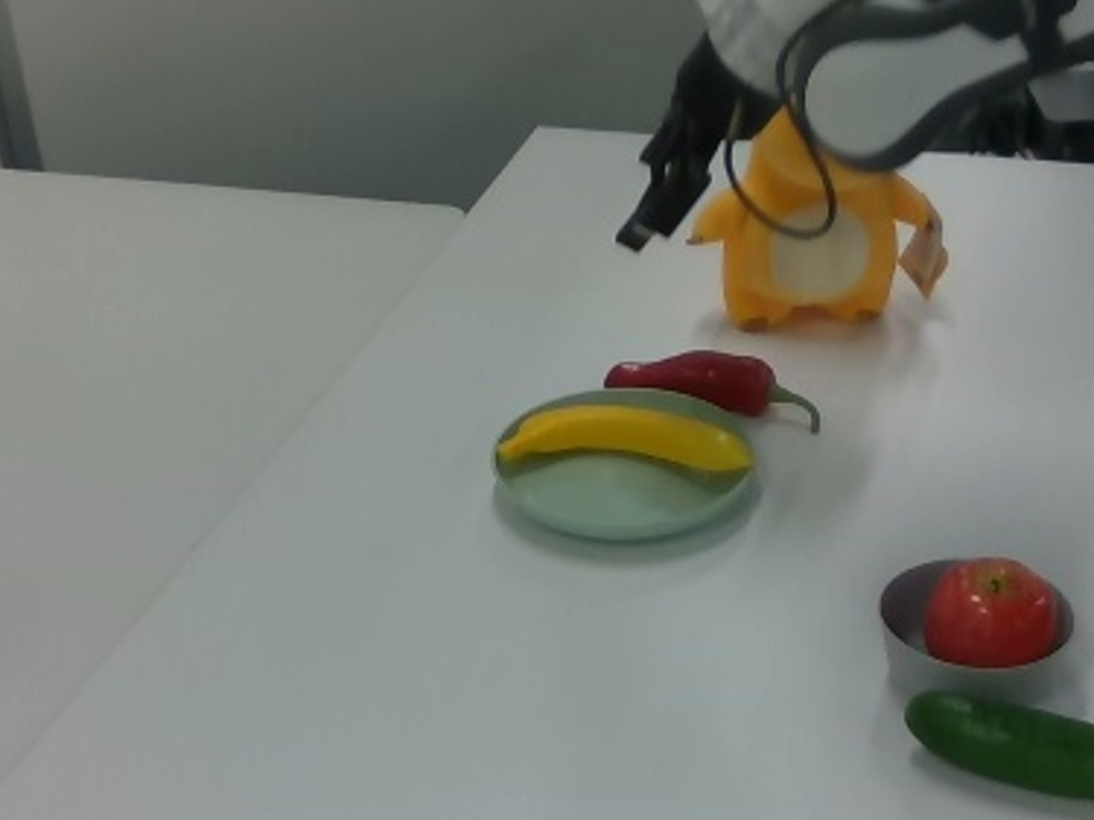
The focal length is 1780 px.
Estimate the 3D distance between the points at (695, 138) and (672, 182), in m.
0.036
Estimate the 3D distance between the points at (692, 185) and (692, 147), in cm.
3.2
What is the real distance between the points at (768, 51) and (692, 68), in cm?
7.3
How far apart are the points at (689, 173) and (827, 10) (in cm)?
14.8
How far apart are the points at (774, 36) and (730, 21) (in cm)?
3.5
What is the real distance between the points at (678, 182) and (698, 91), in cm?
6.2
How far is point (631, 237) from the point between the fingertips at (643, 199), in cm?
5.8
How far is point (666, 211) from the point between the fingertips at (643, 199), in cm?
7.8
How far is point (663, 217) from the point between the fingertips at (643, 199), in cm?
8.7
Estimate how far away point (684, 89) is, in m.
1.241
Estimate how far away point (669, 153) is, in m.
1.277
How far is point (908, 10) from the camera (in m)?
1.041
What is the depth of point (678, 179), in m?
1.245
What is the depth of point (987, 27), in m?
1.002
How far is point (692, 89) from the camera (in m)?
1.234
